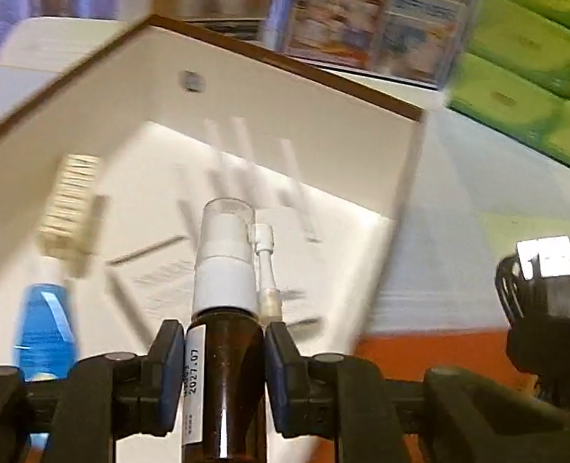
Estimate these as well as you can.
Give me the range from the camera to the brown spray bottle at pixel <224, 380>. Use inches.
5.2 inches
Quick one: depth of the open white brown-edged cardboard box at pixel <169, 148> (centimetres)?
48.5 centimetres
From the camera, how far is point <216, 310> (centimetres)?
14.6 centimetres
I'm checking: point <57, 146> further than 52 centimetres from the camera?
Nope
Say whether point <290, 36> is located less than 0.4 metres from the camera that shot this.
Nope
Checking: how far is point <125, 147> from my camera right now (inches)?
18.6 inches
